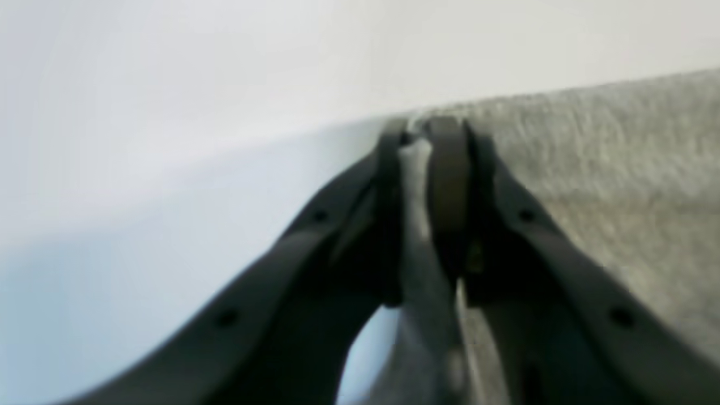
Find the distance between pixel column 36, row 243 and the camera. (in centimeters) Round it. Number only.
16

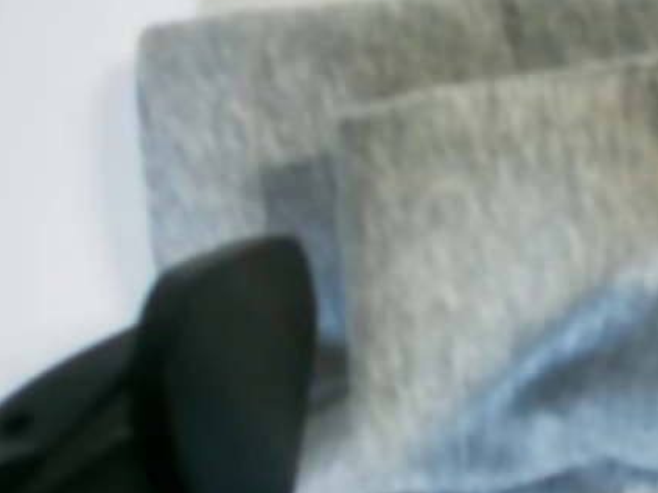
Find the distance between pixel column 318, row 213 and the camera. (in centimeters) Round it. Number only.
14

